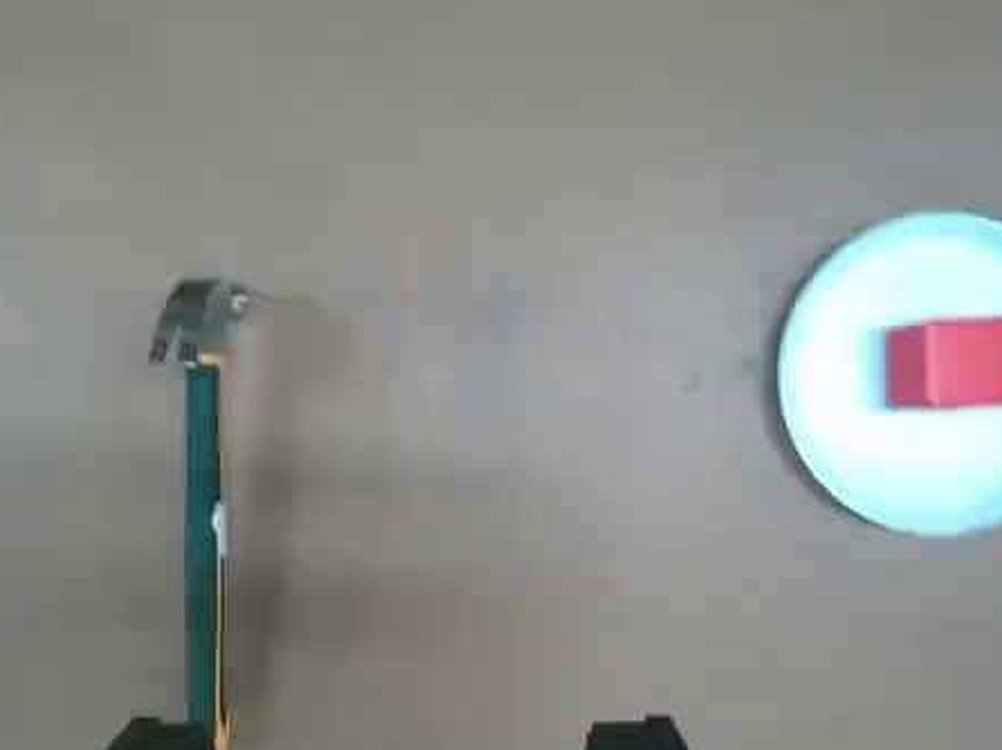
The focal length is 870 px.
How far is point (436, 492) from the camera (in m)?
0.528
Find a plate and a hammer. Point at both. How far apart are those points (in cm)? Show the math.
Plate: pixel (940, 472), depth ≈ 51.9 cm
Hammer: pixel (201, 508), depth ≈ 48.2 cm
Gap in the image plane ≈ 43.3 cm
Depth gap = 51.9 - 48.2 = 3.7 cm
Straight-line distance = √(gap in the image plane² + depth gap²) = √(43.3² + 3.7²) = 43.5 cm
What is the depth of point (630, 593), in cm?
52.9
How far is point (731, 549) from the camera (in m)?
0.527
